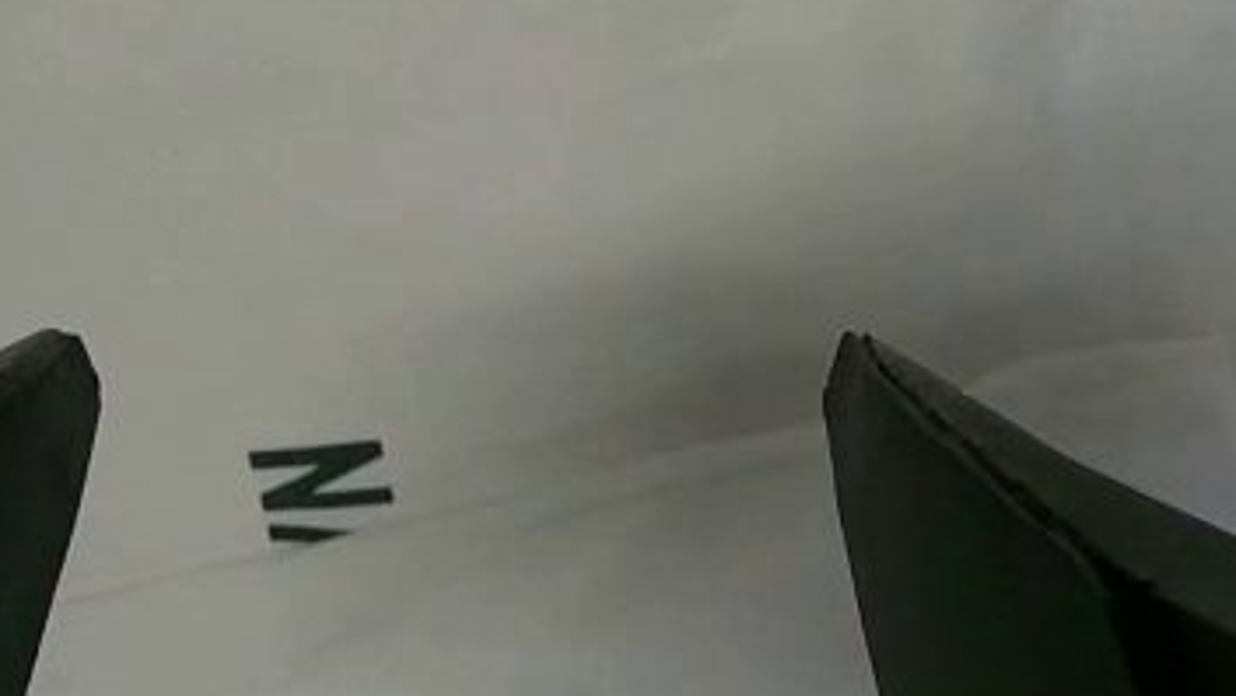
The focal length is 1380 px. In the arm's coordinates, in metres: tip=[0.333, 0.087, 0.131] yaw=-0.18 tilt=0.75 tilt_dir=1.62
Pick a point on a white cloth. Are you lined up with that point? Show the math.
White cloth: pixel (502, 33)
Going straight down, the gripper lands at: (615, 212)
Offset right in the image: about -0.023 m
Offset up in the image: about 0.035 m
Image right, in the arm's axes = (cos(yaw), sin(yaw)) = (cos(-0.18), sin(-0.18)) = (0.984, -0.179)
Image up, in the arm's axes = (-sin(yaw), cos(yaw)) = (0.179, 0.984)
Move = offset right * image right + offset up * image up = -0.023 * (0.984, -0.179) + 0.035 * (0.179, 0.984) = (-0.016, 0.039) m
Goal = tip + move = (0.333, 0.087) + (-0.016, 0.039) = (0.317, 0.126) m
Distance to move = sqrt((-0.016)^2 + 0.039^2) = 0.042 m
Lined up (within 0.02 m)? 0.042 >= 0.02, so no
